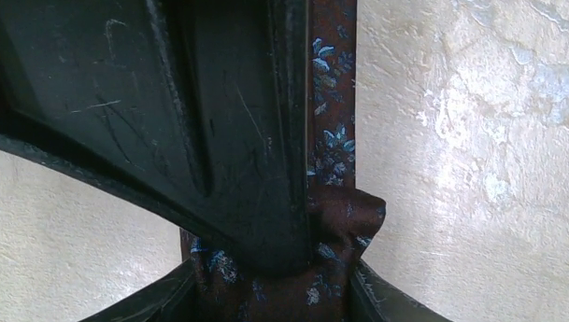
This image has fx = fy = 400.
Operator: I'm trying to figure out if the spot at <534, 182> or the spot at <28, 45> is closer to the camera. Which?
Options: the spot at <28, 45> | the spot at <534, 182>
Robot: the spot at <28, 45>
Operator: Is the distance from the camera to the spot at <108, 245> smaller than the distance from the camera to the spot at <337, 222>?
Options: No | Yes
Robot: No
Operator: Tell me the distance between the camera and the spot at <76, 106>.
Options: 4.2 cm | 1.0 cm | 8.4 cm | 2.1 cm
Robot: 8.4 cm
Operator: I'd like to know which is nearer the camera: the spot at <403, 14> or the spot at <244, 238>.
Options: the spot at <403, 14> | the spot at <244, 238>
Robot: the spot at <244, 238>
